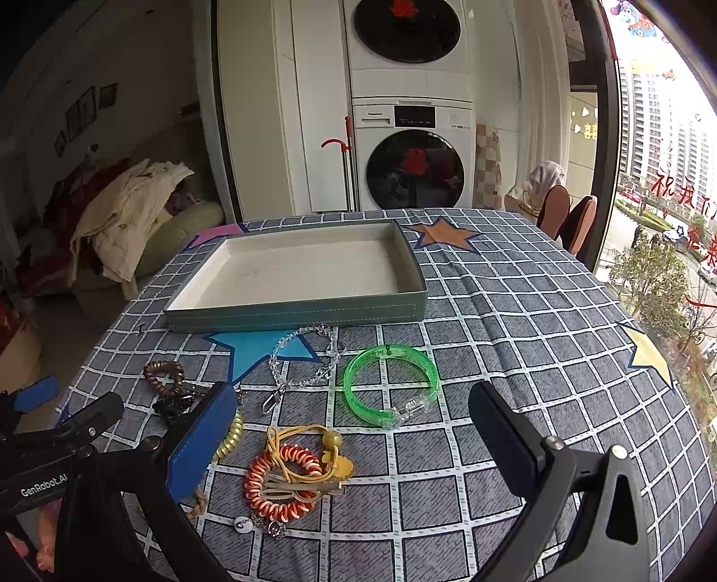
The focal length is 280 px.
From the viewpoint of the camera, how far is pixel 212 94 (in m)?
0.801

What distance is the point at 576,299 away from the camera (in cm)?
27.5

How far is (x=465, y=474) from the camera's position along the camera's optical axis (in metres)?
0.144

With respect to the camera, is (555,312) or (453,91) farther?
(453,91)

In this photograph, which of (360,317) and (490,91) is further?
(490,91)

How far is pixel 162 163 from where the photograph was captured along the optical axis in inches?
41.26

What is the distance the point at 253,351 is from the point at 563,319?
1.117 feet

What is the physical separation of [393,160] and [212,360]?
1.258 meters

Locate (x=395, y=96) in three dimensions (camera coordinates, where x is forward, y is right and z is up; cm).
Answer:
(100.0, 20.8, 97.3)

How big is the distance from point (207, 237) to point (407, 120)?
1061 mm

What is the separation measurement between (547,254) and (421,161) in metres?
1.010

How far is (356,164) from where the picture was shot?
3.909 ft

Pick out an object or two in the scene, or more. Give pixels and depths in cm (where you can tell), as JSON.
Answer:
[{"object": "clear bead bracelet", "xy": [304, 354]}, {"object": "empty grey-green tray", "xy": [296, 311], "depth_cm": 26.1}, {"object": "yellow cord", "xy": [287, 474]}, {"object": "green bangle", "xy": [389, 385]}]

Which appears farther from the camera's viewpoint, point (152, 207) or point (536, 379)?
point (152, 207)

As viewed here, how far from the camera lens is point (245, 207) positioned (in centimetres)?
112.9

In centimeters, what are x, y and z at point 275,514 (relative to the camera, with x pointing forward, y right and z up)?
(12.7, -4.6, -12.6)

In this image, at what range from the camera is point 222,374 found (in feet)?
0.763

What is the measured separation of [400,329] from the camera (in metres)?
0.266
